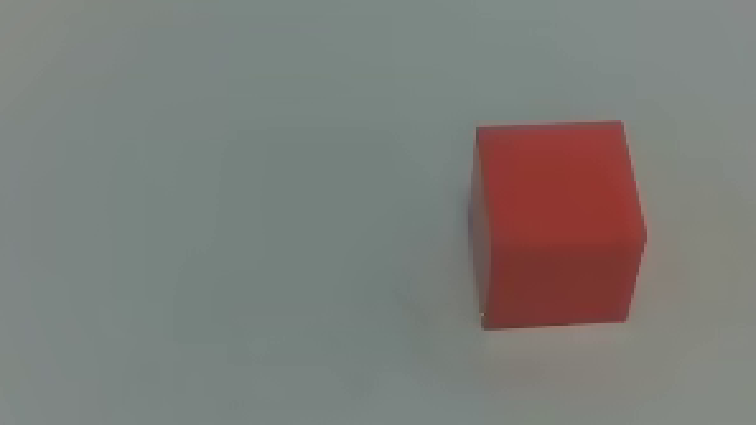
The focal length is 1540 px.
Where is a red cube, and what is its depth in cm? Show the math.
Pixel: (558, 225)
Edges: (554, 126), (562, 324)
Span in the image = sqrt((562 - 554)**2 + (324 - 126)**2) = 198 px
Real span ~ 5.1 cm
Depth = focal length * real span / span in the image = 1540 * 5.1 / 198 = 39.7 cm
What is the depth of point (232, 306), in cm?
40.9
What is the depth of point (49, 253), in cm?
41.7
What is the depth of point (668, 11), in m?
0.483
